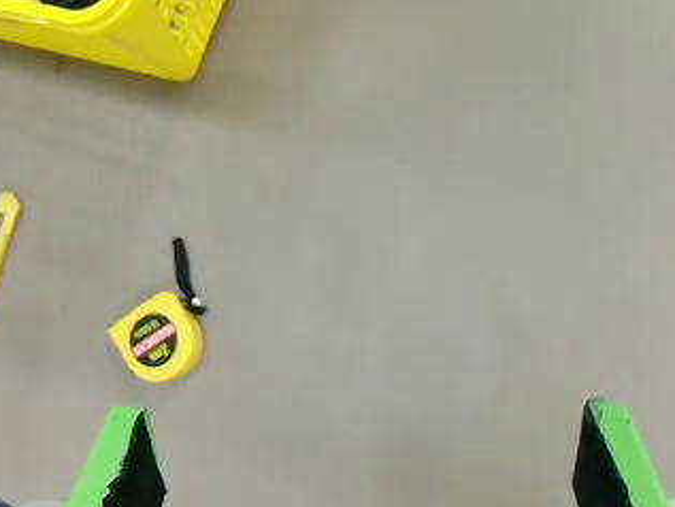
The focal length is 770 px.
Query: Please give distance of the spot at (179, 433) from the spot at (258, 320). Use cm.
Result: The distance is about 10.3 centimeters.
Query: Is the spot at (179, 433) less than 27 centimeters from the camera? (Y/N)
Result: N
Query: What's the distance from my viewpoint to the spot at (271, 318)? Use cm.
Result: Roughly 55.4 centimeters from the viewpoint.
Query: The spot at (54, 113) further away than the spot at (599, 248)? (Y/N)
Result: Y
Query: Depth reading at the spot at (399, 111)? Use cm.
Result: 56.1 centimeters, roughly.
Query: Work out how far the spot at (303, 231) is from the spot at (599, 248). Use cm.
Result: 21.1 centimeters
